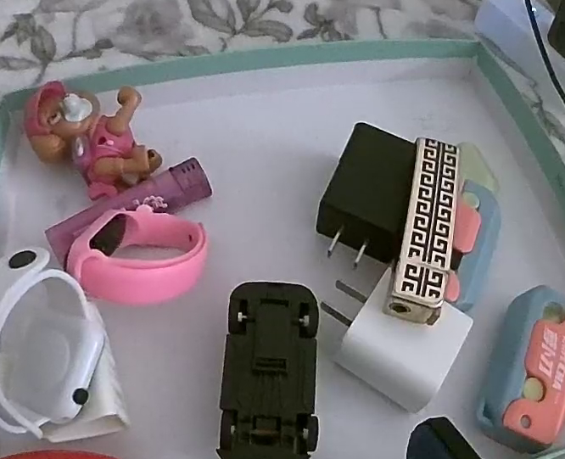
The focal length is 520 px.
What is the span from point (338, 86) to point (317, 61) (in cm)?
2.2

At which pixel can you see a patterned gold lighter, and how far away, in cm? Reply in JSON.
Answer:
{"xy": [425, 228], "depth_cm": 19.7}

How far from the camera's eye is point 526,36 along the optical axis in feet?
1.057

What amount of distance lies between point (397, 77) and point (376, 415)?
0.202 metres

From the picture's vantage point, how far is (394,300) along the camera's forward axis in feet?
0.606

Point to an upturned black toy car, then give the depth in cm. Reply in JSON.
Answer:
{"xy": [268, 377], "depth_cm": 18.1}

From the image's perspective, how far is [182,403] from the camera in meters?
0.198

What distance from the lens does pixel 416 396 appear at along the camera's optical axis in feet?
0.614

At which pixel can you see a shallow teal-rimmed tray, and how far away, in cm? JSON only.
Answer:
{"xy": [545, 159], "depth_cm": 26.1}

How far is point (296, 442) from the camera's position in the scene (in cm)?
17.1

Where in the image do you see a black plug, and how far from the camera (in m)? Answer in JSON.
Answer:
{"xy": [360, 194], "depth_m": 0.227}

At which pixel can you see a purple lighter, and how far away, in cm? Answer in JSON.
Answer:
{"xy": [131, 203], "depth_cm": 23.0}

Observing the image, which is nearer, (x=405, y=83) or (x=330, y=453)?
(x=330, y=453)

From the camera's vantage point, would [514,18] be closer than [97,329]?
No

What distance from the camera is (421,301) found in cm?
18.3

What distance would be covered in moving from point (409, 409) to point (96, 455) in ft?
0.399

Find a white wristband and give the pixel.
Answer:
(29, 347)

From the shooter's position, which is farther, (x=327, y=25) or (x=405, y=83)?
(x=327, y=25)

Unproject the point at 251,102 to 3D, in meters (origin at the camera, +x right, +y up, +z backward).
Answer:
(-0.016, 0.072, -0.292)

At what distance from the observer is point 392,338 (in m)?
0.190

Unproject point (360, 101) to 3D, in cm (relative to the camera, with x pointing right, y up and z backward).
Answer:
(4.7, 7.4, -29.7)

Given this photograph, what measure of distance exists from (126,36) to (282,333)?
242 mm

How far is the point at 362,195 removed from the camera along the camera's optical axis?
0.226 m
